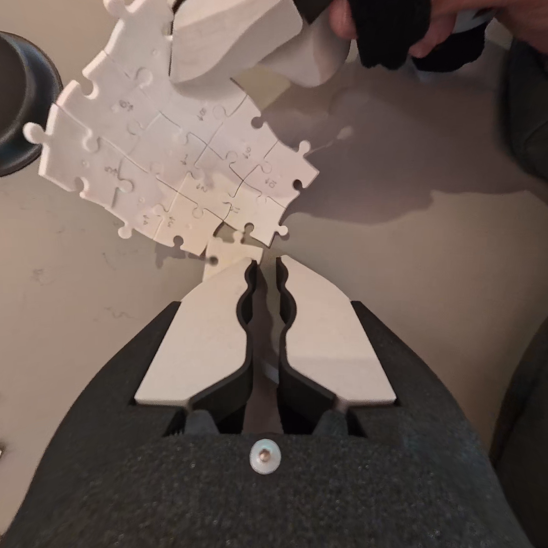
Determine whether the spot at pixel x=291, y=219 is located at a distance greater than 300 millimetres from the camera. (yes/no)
No

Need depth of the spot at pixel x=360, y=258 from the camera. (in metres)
0.148

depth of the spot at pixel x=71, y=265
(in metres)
0.147

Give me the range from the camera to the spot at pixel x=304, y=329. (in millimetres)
83

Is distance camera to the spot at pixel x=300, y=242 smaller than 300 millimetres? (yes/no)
Yes

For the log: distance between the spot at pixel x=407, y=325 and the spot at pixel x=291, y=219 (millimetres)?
89

